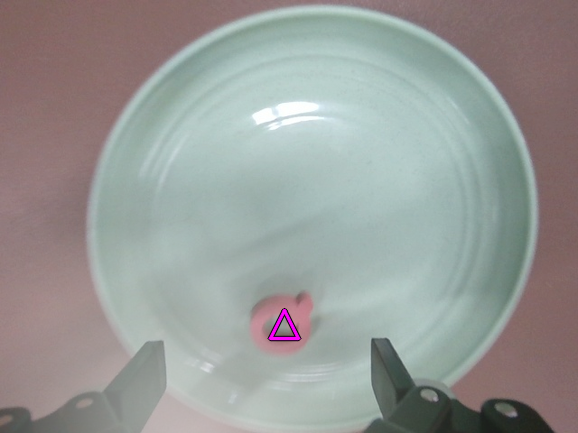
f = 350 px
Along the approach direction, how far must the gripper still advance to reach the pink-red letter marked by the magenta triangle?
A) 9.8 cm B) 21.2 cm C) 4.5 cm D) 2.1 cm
D
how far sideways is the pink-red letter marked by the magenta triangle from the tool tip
Right 0.7 cm
